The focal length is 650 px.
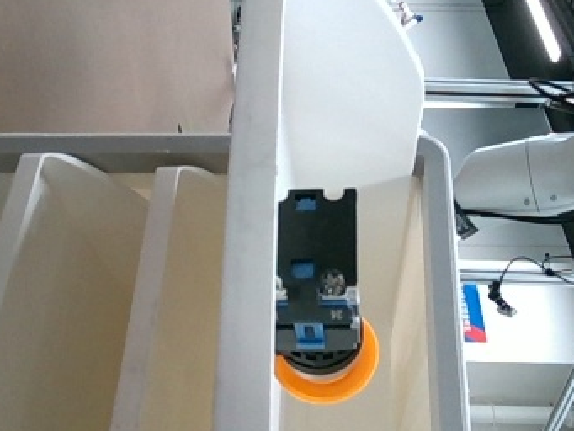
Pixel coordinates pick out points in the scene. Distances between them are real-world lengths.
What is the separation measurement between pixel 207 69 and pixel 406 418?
103.9 cm

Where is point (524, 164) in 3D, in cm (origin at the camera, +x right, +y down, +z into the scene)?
(31.1, -6.7, 85.8)

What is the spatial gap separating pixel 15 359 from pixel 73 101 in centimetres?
34.7

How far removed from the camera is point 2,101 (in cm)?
45.9

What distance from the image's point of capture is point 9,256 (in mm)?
295

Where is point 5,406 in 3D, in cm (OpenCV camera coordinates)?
(-12.6, 8.6, 28.8)

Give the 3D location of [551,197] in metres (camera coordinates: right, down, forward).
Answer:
(0.338, -0.022, 0.838)

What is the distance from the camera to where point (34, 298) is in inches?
12.34

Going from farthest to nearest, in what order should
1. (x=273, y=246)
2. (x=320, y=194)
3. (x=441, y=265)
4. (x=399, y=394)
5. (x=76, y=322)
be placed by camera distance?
(x=76, y=322)
(x=399, y=394)
(x=441, y=265)
(x=320, y=194)
(x=273, y=246)

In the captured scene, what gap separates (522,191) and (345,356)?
713mm

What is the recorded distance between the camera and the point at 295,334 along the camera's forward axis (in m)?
0.20

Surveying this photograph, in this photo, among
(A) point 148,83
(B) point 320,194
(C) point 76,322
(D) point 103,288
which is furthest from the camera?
(A) point 148,83

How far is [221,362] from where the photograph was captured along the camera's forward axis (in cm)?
13.0

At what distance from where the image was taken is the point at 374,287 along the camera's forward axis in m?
0.35

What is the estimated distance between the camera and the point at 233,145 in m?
0.15

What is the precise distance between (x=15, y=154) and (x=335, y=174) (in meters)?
0.17

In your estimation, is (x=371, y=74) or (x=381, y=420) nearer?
(x=371, y=74)

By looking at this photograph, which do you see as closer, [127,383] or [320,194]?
[320,194]

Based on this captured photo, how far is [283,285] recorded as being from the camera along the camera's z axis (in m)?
0.19

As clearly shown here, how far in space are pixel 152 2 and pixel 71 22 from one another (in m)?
0.28

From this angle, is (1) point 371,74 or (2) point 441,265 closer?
(1) point 371,74

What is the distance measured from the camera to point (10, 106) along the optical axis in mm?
473

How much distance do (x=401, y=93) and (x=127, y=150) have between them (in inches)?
5.56
